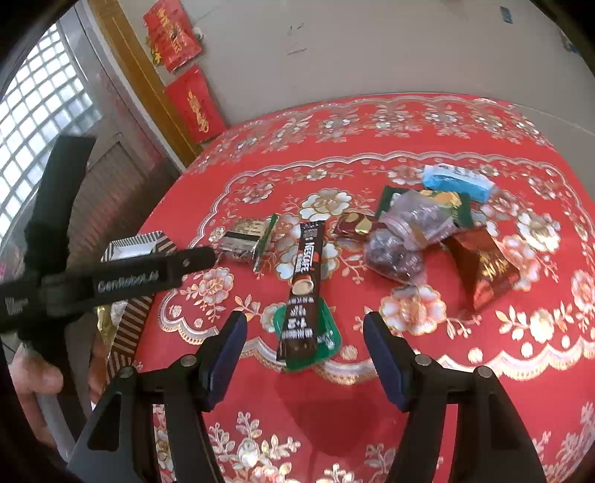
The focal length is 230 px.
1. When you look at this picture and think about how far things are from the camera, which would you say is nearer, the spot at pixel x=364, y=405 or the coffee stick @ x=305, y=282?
the spot at pixel x=364, y=405
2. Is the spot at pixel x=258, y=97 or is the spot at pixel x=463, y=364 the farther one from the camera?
the spot at pixel x=258, y=97
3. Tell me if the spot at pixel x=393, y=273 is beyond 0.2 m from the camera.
no
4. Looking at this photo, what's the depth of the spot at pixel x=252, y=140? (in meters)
0.460 m
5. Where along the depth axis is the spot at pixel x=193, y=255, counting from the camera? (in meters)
0.150 m
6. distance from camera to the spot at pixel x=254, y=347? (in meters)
0.182 m
